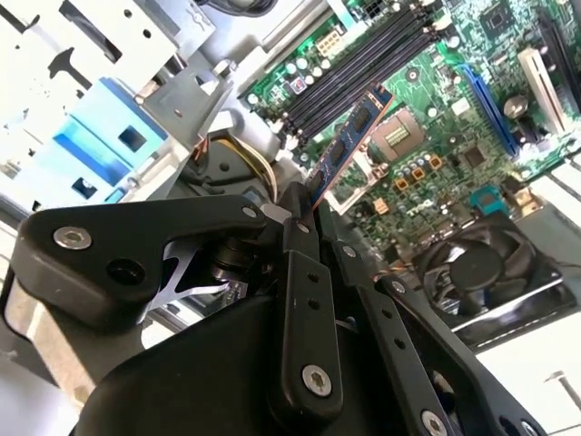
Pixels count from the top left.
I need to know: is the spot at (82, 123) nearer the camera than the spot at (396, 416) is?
nope
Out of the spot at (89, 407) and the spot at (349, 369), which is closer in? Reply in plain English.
The spot at (89, 407) sits closer.
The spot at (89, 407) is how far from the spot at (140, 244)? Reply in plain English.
Approximately 1.3 in.
